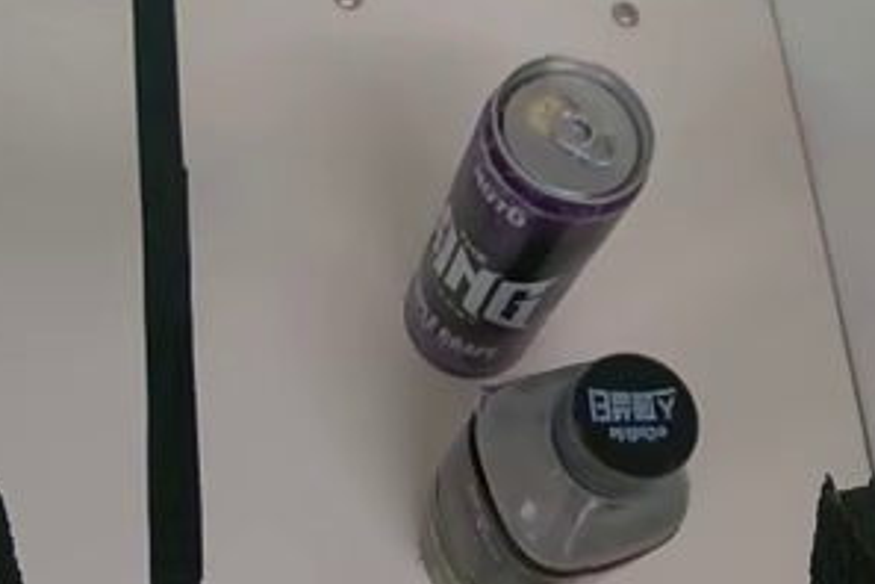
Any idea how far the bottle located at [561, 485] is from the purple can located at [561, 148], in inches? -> roughly 4.3in
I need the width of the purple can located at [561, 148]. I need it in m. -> 0.053m, roughly.
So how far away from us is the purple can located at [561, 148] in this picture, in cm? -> Roughly 36.9cm from the viewpoint.
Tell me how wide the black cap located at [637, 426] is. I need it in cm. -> 3.6cm, roughly.
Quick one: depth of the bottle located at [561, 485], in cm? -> 34.4cm from the camera.
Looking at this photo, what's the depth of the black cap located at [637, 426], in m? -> About 0.329m from the camera.
